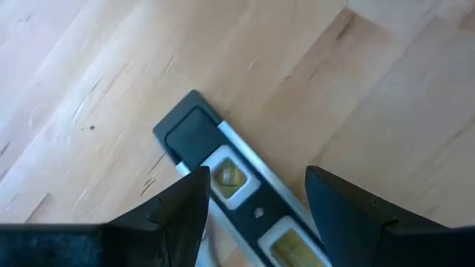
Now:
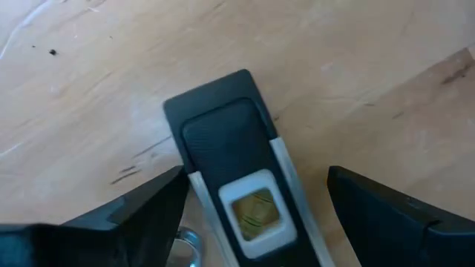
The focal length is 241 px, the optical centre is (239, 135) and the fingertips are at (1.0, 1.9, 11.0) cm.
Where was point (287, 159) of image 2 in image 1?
[233, 133]
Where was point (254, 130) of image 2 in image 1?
[207, 123]
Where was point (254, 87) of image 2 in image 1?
[201, 98]
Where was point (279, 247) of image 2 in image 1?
[249, 195]
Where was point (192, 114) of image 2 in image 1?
[169, 129]
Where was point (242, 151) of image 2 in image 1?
[204, 138]
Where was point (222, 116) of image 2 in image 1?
[186, 122]
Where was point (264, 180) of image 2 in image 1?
[224, 152]
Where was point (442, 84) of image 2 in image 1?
[337, 39]
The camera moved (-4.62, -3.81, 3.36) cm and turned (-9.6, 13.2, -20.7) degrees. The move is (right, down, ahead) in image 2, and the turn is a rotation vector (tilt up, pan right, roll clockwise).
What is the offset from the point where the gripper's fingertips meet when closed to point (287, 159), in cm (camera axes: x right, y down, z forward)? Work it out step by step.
Match in image 1: (233, 133)
Lens distortion: small
With the camera's turn undone = (233, 133) rotated by (9.6, -13.2, 20.7) degrees = (185, 80)
Parallax in x = 185 - 287 = -102 px
Pixels from centre = 185 - 239 = -54 px
Depth = (focal length * move right - pixels from centre * move ahead) / parallax = (241 * (-4.62) - (-54) * 3.36) / (-102) = (-1113.42 - (-181.44)) / (-102) = -931.98 / (-102) = 9.1 cm
Right of the camera = (x - centre x) * depth / focal length = (287 - 239) * 9.1 / 241 = 1.8 cm
Down from the camera = (y - centre y) * depth / focal length = (159 - 135) * 9.1 / 241 = 0.9 cm
From the fingertips = (right, down, depth) - fingertips = (1.8, 0.9, 9.1) - (1.0, 1.9, 11.0) = (0.8, -1.0, -1.9) cm
Between the fingers? maybe
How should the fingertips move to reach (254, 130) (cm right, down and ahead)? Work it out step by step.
Match in image 1: (207, 123)
Lens distortion: small
With the camera's turn undone = (207, 123) rotated by (9.6, -13.2, 20.7) degrees = (162, 58)
Parallax in x = 162 - 254 = -92 px
Pixels from centre = 162 - 239 = -77 px
Depth = (focal length * move right - pixels from centre * move ahead) / parallax = (241 * (-4.62) - (-77) * 3.36) / (-92) = (-1113.42 - (-258.72)) / (-92) = -854.7 / (-92) = 9.3 cm
Right of the camera = (x - centre x) * depth / focal length = (254 - 239) * 9.3 / 241 = 0.6 cm
Down from the camera = (y - centre y) * depth / focal length = (130 - 135) * 9.3 / 241 = -0.2 cm
From the fingertips = (right, down, depth) - fingertips = (0.6, -0.2, 9.3) - (1.0, 1.9, 11.0) = (-0.4, -2.1, -1.7) cm
Between the fingers? no
